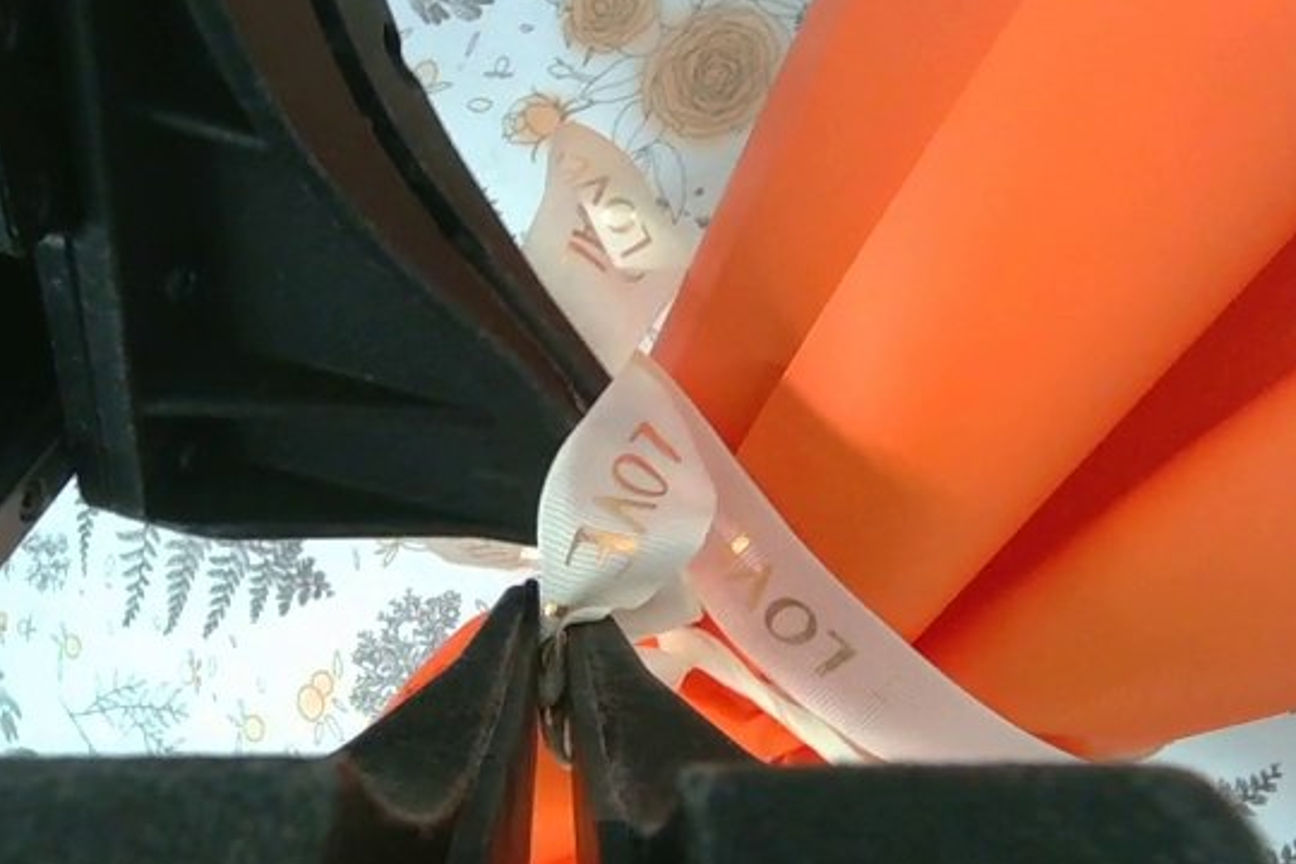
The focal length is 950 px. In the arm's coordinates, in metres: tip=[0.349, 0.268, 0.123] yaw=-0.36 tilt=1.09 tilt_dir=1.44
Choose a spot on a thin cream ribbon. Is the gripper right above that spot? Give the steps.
Thin cream ribbon: pixel (656, 531)
Where the gripper would land: (550, 611)
Error right in the image ≈ 0.021 m
Error up in the image ≈ 0.010 m
Image right, in the arm's axes = (cos(yaw), sin(yaw)) = (cos(-0.36), sin(-0.36)) = (0.936, -0.352)
Image up, in the arm's axes = (-sin(yaw), cos(yaw)) = (0.352, 0.936)
Move = error right · image right + error up · image up = 0.021 · (0.936, -0.352) + 0.010 · (0.352, 0.936) = (0.023, 0.002) m
Goal = tip + move = (0.349, 0.268) + (0.023, 0.002) = (0.372, 0.270) m
Distance to move = √(0.023² + 0.002²) = 0.023 m
Lined up (within 0.02 m)? 0.023 ≥ 0.02, so no
